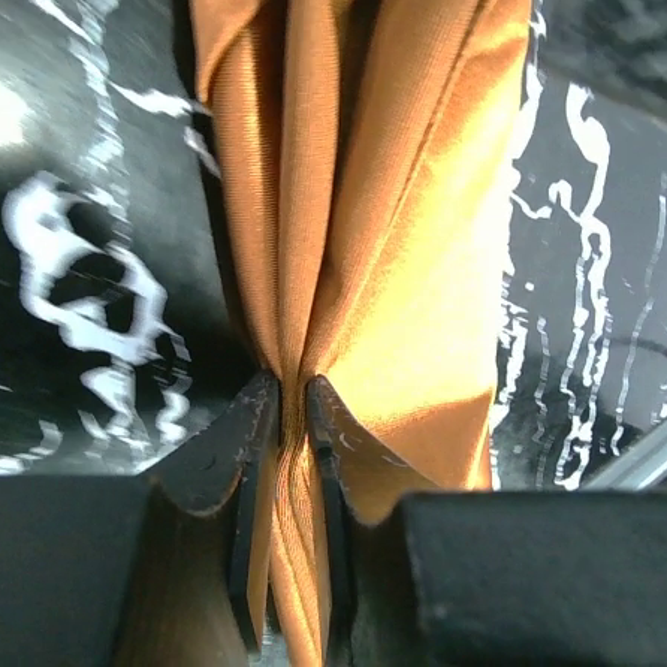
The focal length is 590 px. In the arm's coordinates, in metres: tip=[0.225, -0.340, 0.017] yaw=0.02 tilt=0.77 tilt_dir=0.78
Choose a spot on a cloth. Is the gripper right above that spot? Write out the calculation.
Cloth: pixel (359, 69)
Where the gripper would land: (292, 389)
Gap right in the image ~ 0.016 m
Gap up in the image ~ 0.077 m
Image right, in the arm's axes = (cos(yaw), sin(yaw)) = (cos(0.02), sin(0.02)) = (1.000, 0.020)
Image up, in the arm's axes = (-sin(yaw), cos(yaw)) = (-0.020, 1.000)
Move = gap right * image right + gap up * image up = 0.016 * (1.000, 0.020) + 0.077 * (-0.020, 1.000) = (0.014, 0.077) m
New position = tip + move = (0.225, -0.340) + (0.014, 0.077) = (0.239, -0.263) m
Length of the move = sqrt(0.014**2 + 0.077**2) = 0.078 m
Lined up (within 0.02 m)? 0.078 >= 0.02, so no
